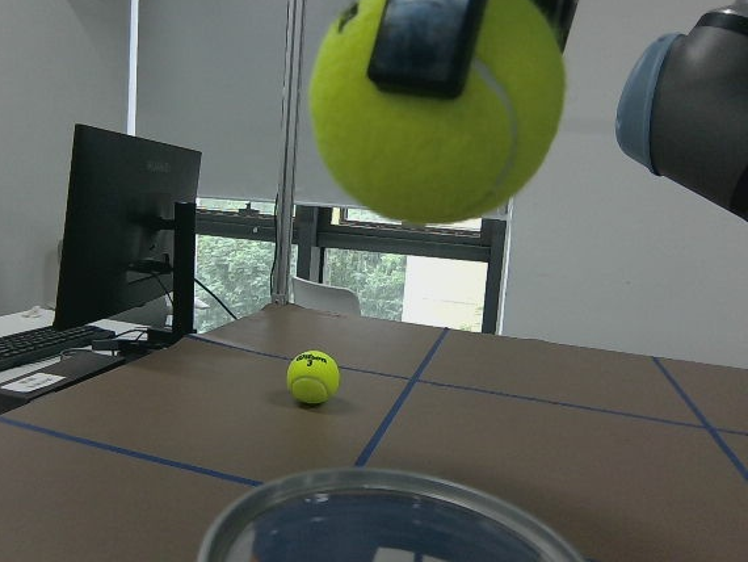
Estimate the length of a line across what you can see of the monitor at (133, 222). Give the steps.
Actual span ≈ 31.4 cm
Opposite edges: (124, 311), (143, 138)
Span in the image = √((143 - 124)² + (311 - 138)²) = 174 px
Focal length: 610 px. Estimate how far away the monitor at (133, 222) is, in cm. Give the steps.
Distance = focal length · actual span / span in the image = 610 · 31.4 / 174 = 110.1 cm
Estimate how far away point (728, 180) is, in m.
0.34
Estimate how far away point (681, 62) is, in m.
0.34
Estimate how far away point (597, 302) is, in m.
2.29
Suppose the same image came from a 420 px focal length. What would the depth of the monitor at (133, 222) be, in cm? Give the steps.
Distance = focal length · actual span / span in the image = 420 · 31.4 / 174 = 75.8 cm
